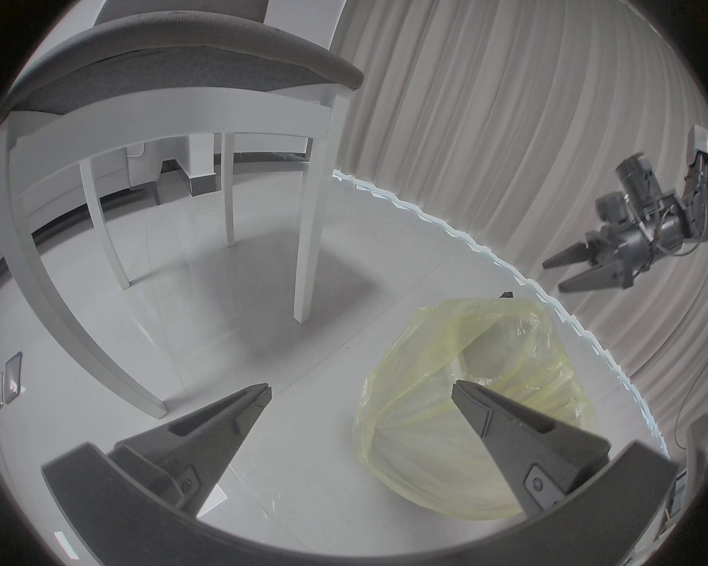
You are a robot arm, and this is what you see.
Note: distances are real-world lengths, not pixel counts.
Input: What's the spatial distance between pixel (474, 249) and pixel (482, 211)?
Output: Around 252 millimetres.
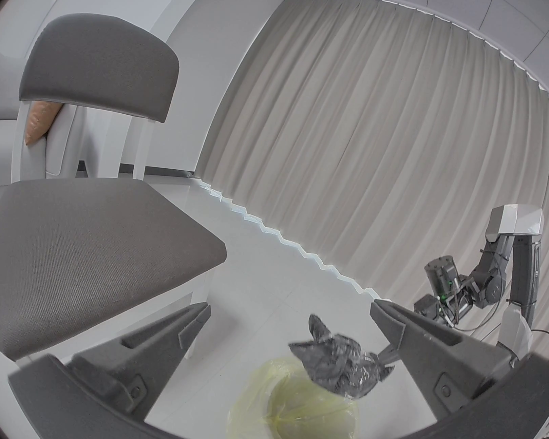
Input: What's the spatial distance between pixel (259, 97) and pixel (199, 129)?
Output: Around 769 millimetres.
